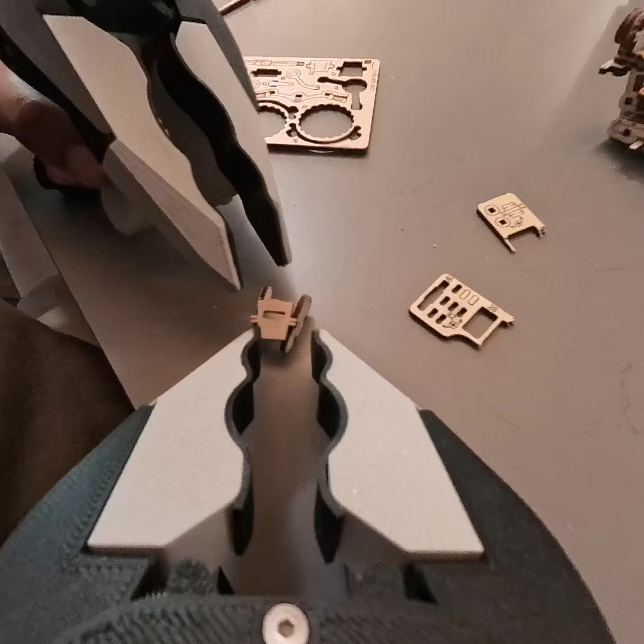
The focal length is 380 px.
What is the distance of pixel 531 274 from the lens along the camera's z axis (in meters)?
0.20

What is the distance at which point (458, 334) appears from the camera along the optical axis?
0.18 meters

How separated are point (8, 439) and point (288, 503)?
110 mm

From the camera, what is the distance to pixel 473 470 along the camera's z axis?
7.7 cm

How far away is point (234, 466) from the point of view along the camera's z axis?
0.07 metres

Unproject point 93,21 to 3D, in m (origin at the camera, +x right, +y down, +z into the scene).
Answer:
(-0.086, -0.110, 0.149)

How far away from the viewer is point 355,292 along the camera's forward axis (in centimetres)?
19.1

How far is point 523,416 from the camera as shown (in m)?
0.16

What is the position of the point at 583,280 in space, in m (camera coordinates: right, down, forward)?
(0.121, -0.017, 0.196)

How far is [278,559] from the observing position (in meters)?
0.13

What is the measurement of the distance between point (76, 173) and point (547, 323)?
22.6 cm

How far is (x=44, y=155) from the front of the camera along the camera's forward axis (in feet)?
0.56

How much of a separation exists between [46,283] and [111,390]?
0.21 m

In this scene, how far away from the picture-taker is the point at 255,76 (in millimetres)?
284

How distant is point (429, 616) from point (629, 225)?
23.0cm

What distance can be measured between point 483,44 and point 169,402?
1.073 feet

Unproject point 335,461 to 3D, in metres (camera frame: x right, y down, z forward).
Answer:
(0.002, 0.029, 0.077)
